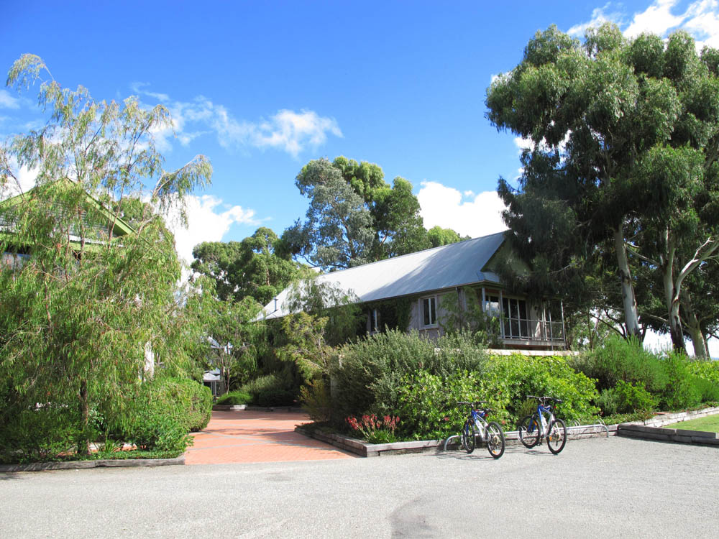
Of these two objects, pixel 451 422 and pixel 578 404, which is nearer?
pixel 451 422

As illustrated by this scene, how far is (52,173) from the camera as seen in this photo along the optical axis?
982 centimetres

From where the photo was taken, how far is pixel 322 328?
68.6ft

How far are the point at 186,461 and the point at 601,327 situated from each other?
43446mm

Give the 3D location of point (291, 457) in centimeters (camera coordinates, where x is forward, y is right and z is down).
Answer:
(1086, -136, 378)

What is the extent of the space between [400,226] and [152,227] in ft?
136

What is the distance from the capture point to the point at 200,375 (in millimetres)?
17969

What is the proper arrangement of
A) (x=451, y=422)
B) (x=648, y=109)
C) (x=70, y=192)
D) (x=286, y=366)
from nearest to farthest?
(x=70, y=192) < (x=451, y=422) < (x=648, y=109) < (x=286, y=366)

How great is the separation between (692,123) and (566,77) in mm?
5607

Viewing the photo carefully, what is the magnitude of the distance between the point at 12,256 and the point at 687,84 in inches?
1042

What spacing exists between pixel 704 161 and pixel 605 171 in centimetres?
456

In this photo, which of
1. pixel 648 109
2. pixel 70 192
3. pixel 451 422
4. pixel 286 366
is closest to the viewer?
pixel 70 192

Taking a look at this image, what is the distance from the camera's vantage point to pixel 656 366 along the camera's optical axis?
1584cm

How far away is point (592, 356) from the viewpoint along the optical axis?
52.1ft

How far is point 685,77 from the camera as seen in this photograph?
24.2 meters

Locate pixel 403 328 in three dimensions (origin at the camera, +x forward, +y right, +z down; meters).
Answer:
(26.53, 2.17, 2.88)

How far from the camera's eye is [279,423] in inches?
748

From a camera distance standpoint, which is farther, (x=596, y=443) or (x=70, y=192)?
(x=596, y=443)

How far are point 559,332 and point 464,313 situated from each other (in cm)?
786

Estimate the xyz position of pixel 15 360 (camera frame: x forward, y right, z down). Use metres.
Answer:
(8.67, -5.52, 1.46)

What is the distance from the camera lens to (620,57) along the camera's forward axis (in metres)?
24.3

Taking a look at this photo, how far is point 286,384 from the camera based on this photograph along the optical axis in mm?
27672

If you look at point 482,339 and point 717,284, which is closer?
point 482,339
